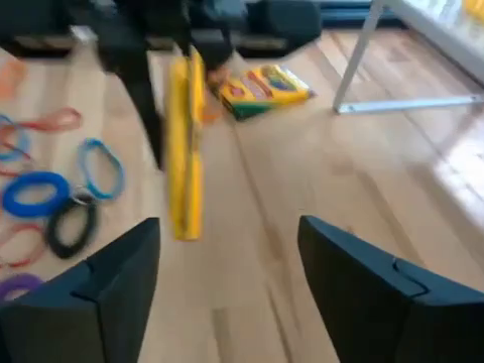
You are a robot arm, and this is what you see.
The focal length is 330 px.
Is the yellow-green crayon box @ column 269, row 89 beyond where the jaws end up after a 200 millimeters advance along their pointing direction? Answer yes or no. yes
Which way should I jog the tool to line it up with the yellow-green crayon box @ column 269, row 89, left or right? right
